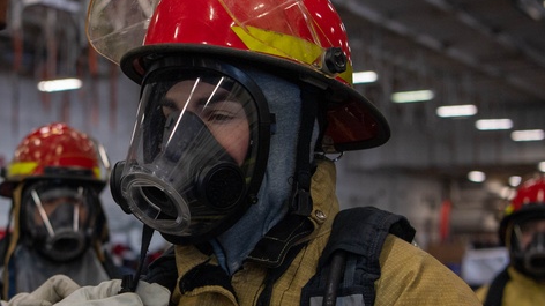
<question>Determine whether the point at (195, 132) is positioned at a distance of less than 0.9 meters from the camera.
(A) No (B) Yes</question>
<answer>(A) No</answer>
<question>What's the depth of the black shoulder strap @ (348, 299) in this frame?
(A) 1.3 meters (B) 0.8 meters</question>
<answer>(A) 1.3 meters</answer>
<question>How much is the distance from the respirator face mask @ (193, 153) to the black shoulder strap @ (348, 299)?
(A) 0.1 meters (B) 0.2 meters (C) 1.0 meters (D) 0.5 meters</question>
<answer>(B) 0.2 meters</answer>
<question>how far away is the point at (247, 142) from the camera in this shot
(A) 1.3 meters (B) 2.8 meters</question>
<answer>(A) 1.3 meters</answer>
